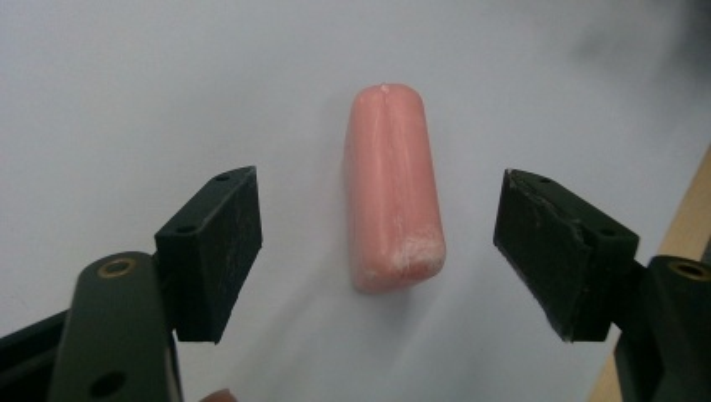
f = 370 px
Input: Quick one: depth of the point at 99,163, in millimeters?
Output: approx. 177 mm
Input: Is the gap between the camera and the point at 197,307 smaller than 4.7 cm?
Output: no
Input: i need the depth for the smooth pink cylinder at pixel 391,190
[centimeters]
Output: approx. 12.8 cm
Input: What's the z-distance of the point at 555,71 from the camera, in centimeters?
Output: approx. 22.4 cm
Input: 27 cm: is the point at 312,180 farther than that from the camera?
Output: no
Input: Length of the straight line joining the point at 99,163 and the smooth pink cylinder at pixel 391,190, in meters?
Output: approx. 0.148 m
